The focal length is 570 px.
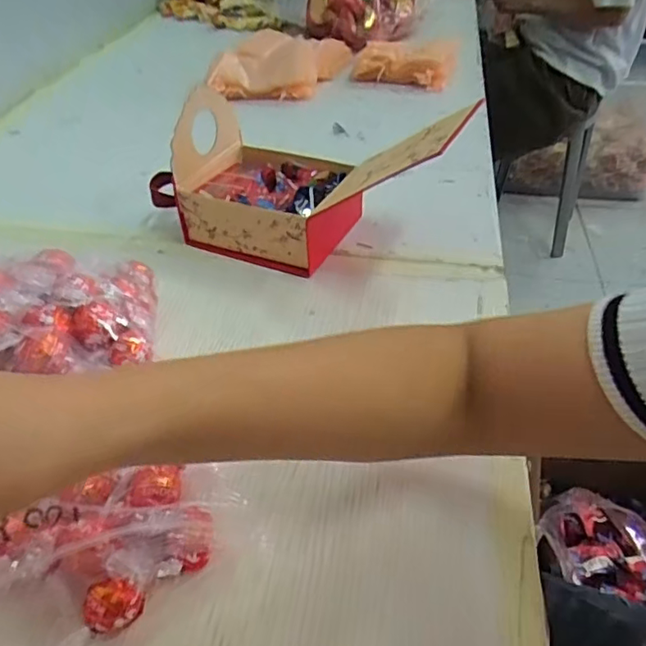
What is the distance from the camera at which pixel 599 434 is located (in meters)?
0.268

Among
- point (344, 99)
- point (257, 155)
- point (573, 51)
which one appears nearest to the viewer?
point (257, 155)

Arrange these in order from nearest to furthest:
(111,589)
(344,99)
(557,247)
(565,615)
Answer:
(111,589)
(565,615)
(344,99)
(557,247)

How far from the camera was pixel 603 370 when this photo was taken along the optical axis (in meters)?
0.243

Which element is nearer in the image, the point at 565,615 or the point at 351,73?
the point at 565,615

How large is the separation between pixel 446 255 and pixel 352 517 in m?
0.280

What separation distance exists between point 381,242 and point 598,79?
1.212m

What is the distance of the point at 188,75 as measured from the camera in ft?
3.266

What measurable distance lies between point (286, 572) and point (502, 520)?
13.1 cm

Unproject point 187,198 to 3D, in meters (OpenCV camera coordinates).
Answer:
(-0.125, -0.115, 0.526)

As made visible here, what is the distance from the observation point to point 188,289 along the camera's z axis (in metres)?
0.503

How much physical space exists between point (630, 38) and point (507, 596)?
1.559m

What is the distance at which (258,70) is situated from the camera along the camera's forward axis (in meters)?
0.877

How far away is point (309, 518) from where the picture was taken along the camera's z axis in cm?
33.4

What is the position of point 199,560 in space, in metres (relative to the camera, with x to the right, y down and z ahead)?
(-0.066, 0.126, 0.303)

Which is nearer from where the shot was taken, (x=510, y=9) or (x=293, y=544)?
(x=293, y=544)

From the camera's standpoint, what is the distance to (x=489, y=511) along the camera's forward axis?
0.343 meters

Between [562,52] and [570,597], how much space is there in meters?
1.363

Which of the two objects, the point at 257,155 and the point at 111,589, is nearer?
the point at 111,589

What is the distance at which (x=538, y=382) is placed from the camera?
0.918 feet

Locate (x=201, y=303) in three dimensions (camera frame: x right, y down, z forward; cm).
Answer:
(-10.5, -1.7, 49.2)

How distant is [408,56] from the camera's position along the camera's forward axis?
850 mm

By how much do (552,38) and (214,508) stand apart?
1.467m
